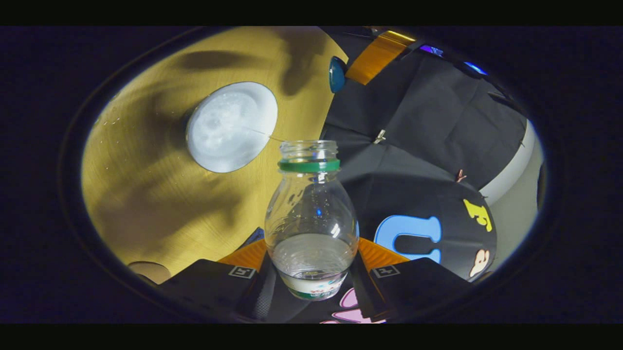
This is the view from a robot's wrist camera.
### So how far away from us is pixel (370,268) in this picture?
81 mm.

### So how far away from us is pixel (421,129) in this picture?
535 mm.

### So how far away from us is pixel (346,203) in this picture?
98 mm.

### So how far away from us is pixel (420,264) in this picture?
67 mm.

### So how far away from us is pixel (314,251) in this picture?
90 mm.

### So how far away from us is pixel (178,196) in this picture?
115 mm.

